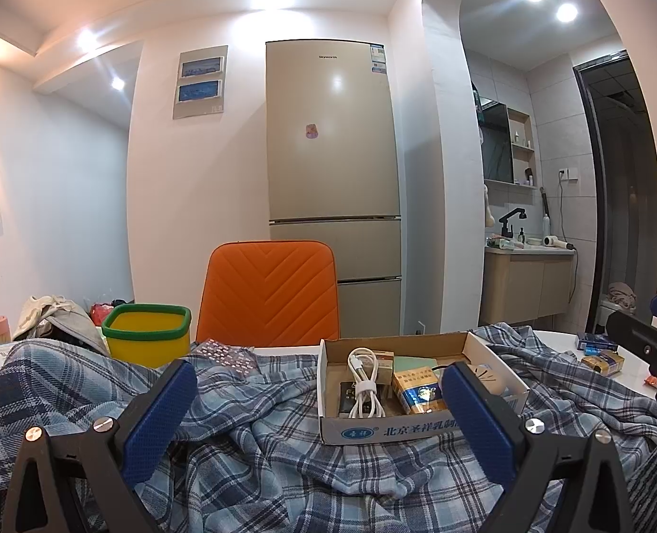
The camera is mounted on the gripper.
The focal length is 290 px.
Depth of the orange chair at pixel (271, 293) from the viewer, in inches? Around 28.1 inches
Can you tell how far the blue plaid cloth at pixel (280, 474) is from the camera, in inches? Around 8.2 inches
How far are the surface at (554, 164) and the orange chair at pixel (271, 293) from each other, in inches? Around 87.5 inches
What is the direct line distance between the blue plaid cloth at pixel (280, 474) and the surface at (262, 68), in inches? Around 73.8 inches
